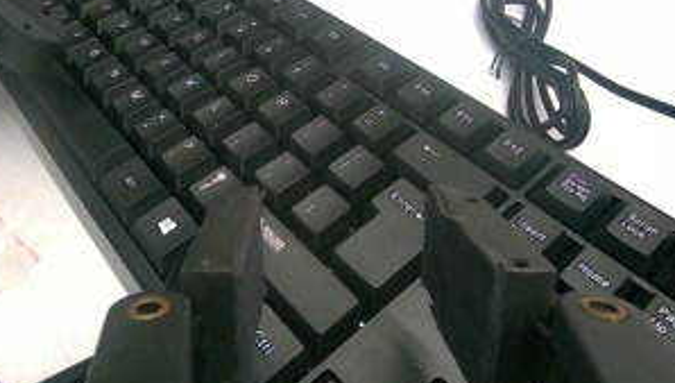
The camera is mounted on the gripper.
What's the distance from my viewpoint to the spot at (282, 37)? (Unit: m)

0.200m

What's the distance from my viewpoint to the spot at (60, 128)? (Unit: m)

0.175m

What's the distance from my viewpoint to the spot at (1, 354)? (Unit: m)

0.138m

